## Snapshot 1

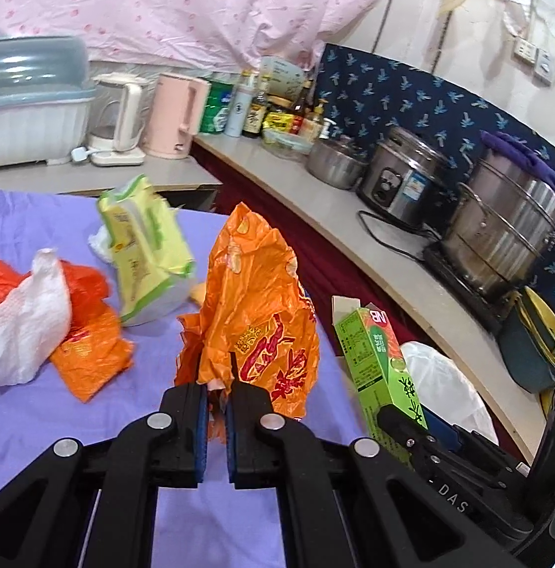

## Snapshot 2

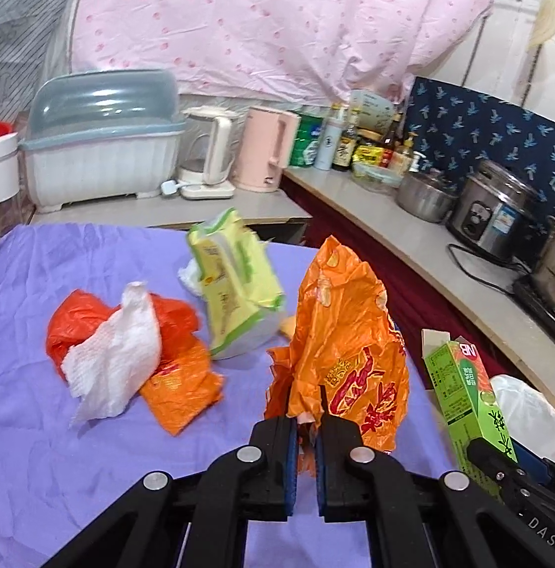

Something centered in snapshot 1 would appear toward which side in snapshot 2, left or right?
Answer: Right
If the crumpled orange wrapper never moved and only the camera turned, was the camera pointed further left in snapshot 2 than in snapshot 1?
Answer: Yes
